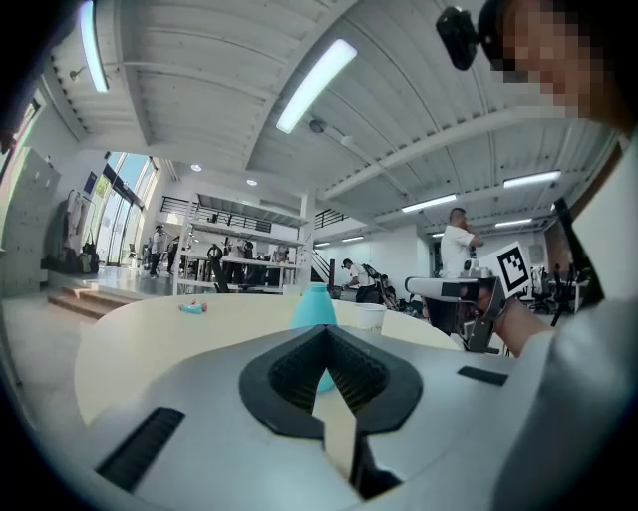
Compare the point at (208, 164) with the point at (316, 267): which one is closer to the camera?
The point at (208, 164) is closest.
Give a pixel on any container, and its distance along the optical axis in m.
(314, 304), 0.18m
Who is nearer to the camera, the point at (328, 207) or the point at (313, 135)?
The point at (313, 135) is closer to the camera.
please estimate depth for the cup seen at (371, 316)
0.30m, roughly.
